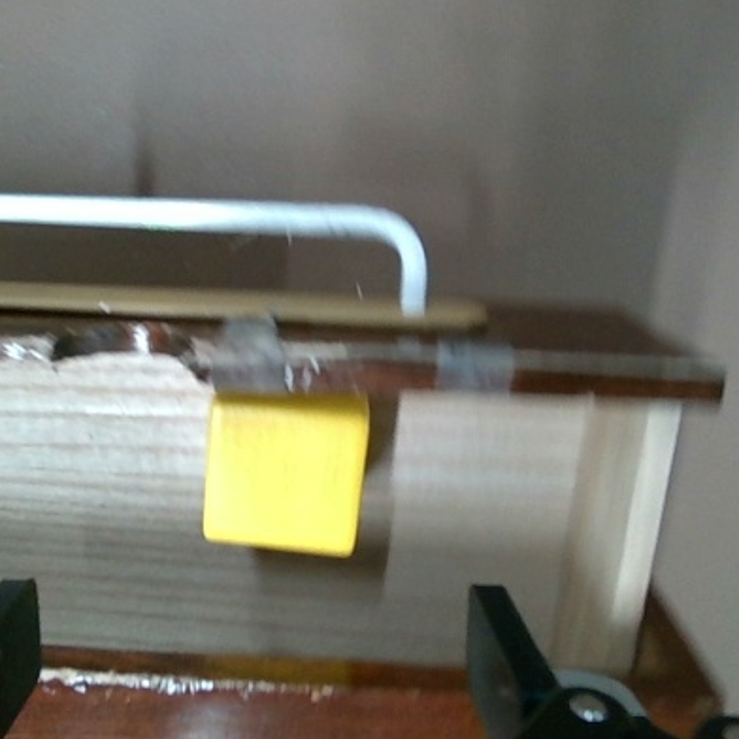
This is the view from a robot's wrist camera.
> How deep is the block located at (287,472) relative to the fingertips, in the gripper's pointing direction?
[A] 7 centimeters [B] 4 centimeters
[A]
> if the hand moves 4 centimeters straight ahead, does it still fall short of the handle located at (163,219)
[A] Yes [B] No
[A]
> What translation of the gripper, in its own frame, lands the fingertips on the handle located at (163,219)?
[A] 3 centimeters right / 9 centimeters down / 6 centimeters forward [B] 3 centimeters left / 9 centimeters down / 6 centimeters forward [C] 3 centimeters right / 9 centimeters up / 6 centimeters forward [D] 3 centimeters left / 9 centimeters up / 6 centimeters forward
[D]
